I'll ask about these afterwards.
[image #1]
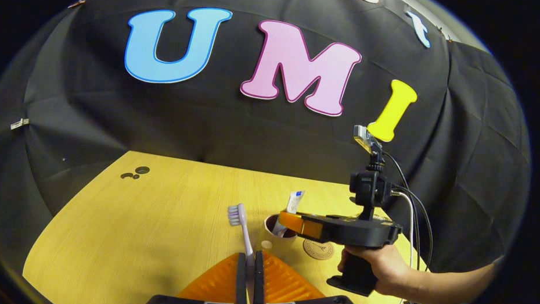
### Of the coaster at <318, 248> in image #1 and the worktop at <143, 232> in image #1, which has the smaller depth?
The worktop

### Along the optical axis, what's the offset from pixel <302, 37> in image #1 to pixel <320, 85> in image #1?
9.7 cm

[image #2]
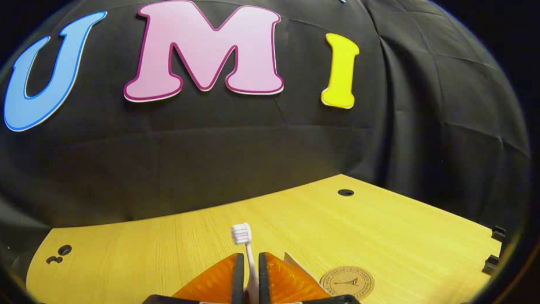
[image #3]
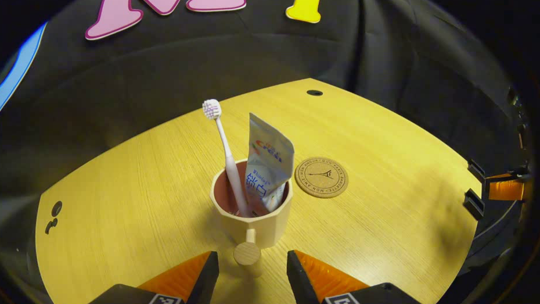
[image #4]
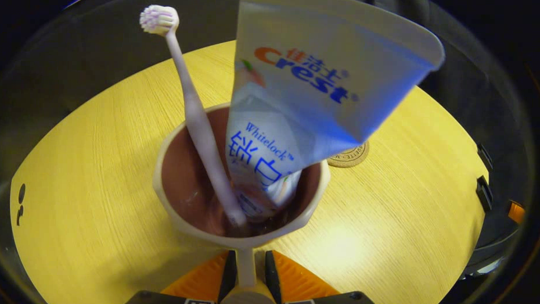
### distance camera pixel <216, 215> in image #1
44.1 cm

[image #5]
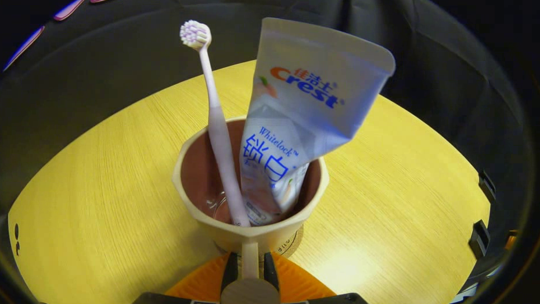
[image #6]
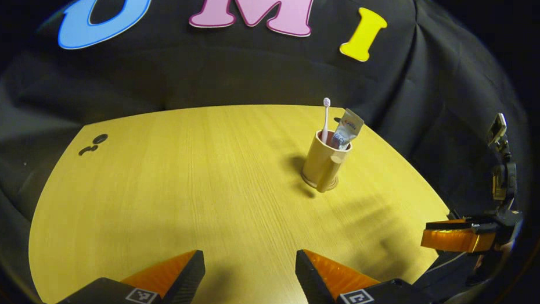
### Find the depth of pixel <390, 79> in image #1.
56.4 cm

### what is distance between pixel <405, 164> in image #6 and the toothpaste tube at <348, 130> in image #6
40.1 cm

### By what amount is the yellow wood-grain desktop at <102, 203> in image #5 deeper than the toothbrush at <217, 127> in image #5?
5.0 cm

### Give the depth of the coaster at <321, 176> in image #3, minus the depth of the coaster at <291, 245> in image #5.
15.2 cm

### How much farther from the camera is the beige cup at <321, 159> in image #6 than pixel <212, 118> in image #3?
16.4 cm

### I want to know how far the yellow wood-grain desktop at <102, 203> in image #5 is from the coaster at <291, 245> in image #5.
23.5 cm

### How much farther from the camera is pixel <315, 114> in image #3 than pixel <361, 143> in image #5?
22.1 cm

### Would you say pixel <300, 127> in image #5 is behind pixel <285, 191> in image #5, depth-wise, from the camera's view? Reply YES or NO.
NO

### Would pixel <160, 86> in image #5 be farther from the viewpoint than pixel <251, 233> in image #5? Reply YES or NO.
YES

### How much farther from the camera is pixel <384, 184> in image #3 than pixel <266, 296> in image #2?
22.2 cm

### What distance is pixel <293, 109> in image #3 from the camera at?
49.2 cm

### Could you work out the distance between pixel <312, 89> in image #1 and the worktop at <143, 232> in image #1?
65.2 cm

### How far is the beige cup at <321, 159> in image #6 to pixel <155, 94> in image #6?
51.0 cm

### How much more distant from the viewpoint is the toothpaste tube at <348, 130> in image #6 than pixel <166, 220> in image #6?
7.5 cm

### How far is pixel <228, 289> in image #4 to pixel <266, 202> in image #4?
6.1 cm

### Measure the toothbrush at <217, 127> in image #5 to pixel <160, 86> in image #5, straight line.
34.8 cm

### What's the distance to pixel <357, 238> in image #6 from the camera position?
27.9 cm

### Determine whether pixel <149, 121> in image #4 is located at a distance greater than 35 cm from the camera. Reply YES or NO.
NO

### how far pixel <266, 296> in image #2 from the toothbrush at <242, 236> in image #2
7.1 cm

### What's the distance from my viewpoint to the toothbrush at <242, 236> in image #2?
13.5 cm

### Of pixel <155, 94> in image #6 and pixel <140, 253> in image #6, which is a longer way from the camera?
Pixel <155, 94> in image #6

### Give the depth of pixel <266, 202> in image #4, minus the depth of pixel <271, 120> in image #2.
-36.6 cm

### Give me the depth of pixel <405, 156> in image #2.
70.8 cm

